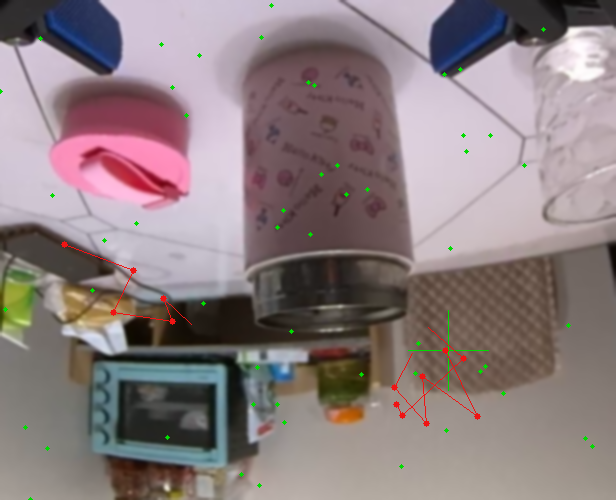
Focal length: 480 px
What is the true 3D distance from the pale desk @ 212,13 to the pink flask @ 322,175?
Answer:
~9.0 centimeters
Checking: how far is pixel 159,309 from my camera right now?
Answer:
Pixel 159,309 sits about 124.1 centimeters away.
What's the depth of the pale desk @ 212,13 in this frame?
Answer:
Roughly 19.8 centimeters from the viewpoint.
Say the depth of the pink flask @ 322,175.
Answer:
Close to 20.4 centimeters.
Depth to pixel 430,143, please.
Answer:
Roughly 32.2 centimeters from the viewpoint.
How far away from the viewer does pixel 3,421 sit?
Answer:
Somewhere near 98.8 centimeters.
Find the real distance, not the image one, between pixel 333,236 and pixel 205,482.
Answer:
Best guess: 119.2 centimeters.
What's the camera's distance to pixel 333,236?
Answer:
19.7 centimeters, roughly.
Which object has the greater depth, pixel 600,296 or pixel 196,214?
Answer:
Pixel 600,296, I'd say.
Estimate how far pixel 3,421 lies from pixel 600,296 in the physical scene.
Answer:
About 167.7 centimeters.
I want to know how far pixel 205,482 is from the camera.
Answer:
Roughly 116.9 centimeters.
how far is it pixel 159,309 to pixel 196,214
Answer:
87.9 centimeters
